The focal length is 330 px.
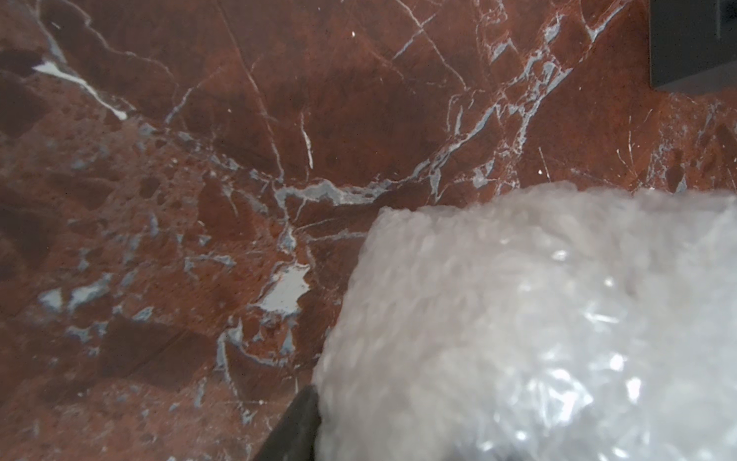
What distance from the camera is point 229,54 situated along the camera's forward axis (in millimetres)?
123

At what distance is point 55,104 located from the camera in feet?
0.361

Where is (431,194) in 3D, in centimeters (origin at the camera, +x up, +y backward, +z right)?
(1.5, -14.7, 2.8)

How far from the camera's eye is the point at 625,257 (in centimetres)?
6.3

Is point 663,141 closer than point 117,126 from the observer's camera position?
No

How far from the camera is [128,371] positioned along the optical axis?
119mm

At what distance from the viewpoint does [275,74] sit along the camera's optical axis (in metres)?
0.127

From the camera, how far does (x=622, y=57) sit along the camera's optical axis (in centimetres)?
17.7

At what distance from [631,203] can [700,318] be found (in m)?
0.026

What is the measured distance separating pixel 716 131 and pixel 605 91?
10.0 centimetres

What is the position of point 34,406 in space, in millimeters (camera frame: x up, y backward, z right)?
(-51, -113, -104)

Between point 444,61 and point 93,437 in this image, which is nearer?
point 93,437

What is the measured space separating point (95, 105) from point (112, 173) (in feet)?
0.069

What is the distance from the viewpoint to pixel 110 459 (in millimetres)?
119

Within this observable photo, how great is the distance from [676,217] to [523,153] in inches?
3.89

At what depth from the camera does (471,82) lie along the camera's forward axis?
151 mm

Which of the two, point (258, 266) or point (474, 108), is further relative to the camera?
point (474, 108)

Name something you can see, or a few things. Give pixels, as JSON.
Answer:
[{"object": "bubble wrap", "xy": [583, 354]}]
